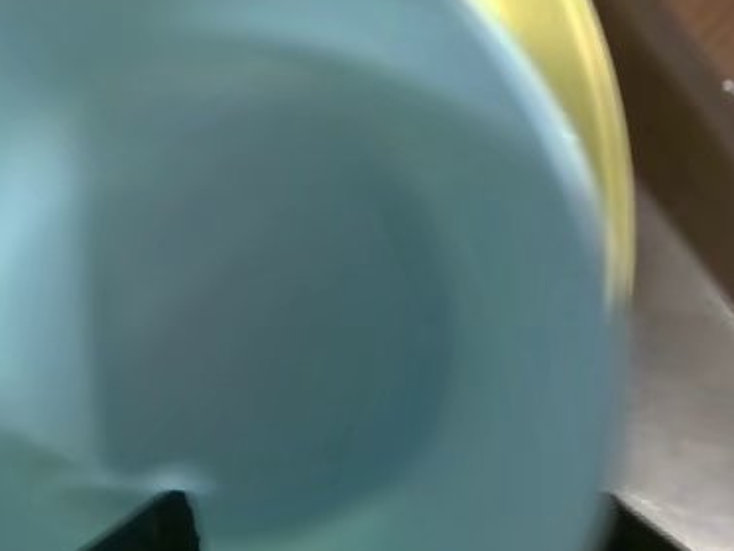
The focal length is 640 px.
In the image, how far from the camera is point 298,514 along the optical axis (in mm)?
118

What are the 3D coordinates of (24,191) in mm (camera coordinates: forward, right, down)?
(115, -61, -15)

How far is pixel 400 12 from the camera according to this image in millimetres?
102

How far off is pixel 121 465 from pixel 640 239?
10.4 centimetres

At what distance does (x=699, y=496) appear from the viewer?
0.12 meters

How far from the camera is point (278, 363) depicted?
0.12 meters

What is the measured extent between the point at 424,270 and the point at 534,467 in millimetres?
40

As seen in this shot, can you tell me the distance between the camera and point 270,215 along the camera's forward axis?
0.12 metres

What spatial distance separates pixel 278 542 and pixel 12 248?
0.07 m

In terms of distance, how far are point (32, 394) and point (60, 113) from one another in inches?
2.01

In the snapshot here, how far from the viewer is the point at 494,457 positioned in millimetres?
112

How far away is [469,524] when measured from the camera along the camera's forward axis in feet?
0.37

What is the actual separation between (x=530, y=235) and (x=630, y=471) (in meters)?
0.05

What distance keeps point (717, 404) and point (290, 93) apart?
94mm

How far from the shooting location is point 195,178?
0.376ft

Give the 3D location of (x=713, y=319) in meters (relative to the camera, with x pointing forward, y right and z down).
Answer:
(0.112, 0.062, 0.008)

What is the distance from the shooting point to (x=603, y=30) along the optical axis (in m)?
0.11

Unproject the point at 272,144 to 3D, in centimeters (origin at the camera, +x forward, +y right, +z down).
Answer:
(11.3, -1.6, -2.3)
